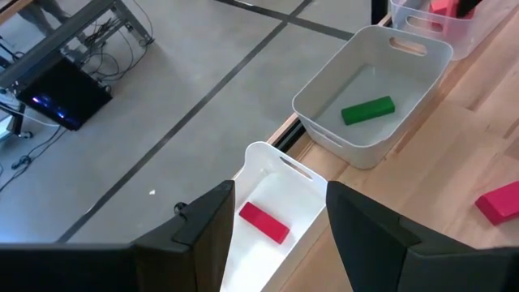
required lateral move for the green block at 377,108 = Right
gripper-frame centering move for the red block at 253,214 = 2.3 cm left, then 16.9 cm down
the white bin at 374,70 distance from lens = 45.3 cm
